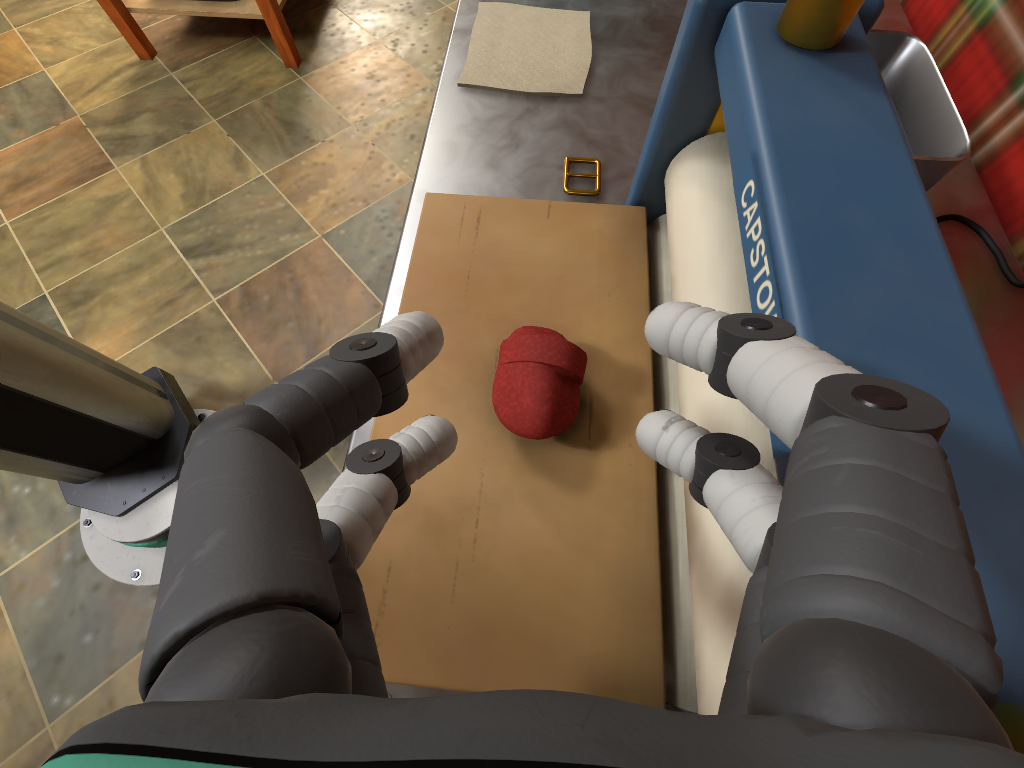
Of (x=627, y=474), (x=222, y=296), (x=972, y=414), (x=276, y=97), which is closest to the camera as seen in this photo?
(x=972, y=414)

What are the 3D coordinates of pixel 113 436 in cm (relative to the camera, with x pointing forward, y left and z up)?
(103.9, 96.1, -12.7)

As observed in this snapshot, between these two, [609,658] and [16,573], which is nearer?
[609,658]

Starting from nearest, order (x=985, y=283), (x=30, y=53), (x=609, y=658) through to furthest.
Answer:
1. (x=609, y=658)
2. (x=985, y=283)
3. (x=30, y=53)

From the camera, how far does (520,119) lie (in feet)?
1.718

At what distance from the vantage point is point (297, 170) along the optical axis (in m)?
1.735

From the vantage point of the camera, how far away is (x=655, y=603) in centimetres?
21.6

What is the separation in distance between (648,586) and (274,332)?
4.992 feet

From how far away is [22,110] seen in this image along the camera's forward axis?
6.177 feet

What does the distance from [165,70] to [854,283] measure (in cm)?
288.8

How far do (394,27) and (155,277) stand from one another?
1639 mm

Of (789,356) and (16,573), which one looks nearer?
(789,356)

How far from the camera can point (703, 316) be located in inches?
4.26

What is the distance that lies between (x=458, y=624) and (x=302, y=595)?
18.9 centimetres

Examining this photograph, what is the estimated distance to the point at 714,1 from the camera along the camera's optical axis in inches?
8.15

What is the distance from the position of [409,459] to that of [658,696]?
6.80 inches

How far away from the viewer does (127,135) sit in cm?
181.8

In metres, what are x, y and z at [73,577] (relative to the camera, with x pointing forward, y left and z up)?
(1.149, 1.169, -0.516)

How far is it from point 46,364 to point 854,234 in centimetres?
124.2

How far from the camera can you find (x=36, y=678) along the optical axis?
1.060 metres

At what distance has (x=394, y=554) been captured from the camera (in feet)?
0.738

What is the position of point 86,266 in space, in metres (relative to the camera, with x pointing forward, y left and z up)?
(1.551, 1.532, 0.423)

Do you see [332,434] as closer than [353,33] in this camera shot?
Yes
